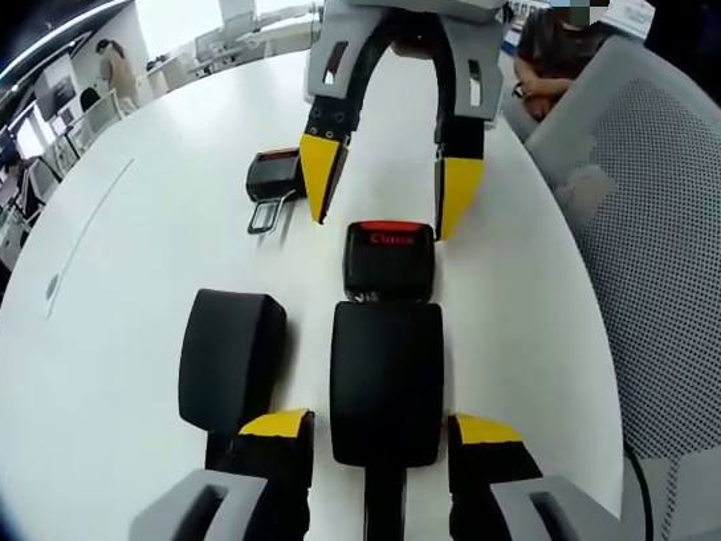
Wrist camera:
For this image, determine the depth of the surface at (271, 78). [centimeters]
About 42 cm.
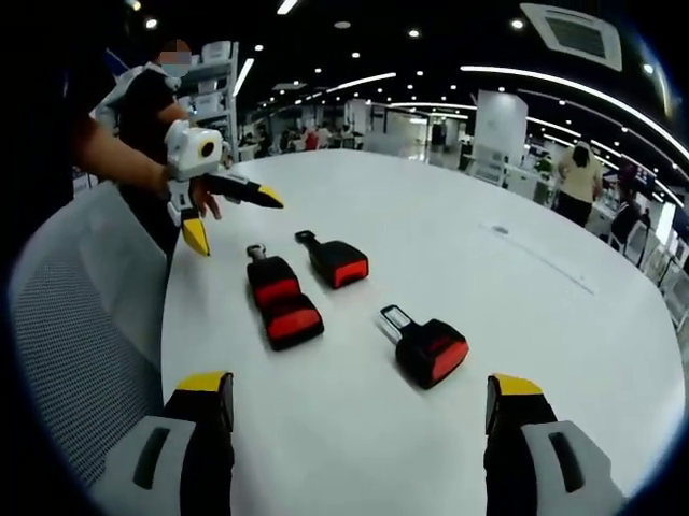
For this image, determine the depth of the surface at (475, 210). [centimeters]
About 54 cm.
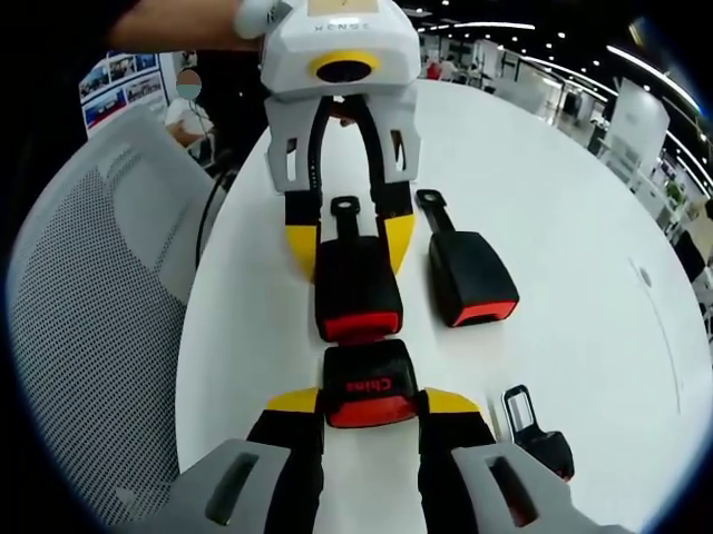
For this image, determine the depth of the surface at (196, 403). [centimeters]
About 12 cm.
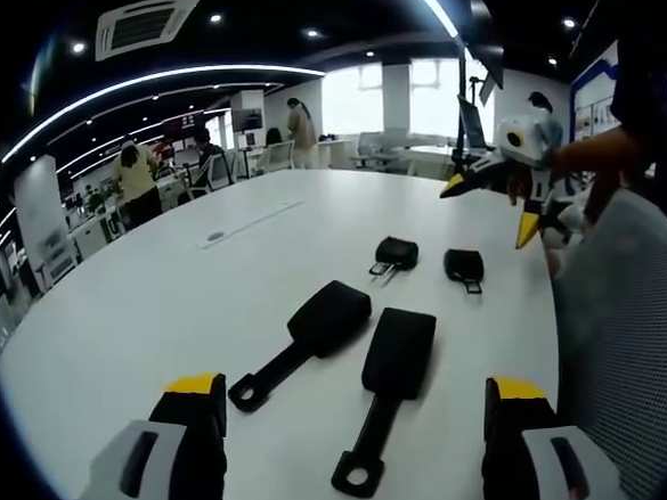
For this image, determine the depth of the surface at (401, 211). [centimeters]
About 51 cm.
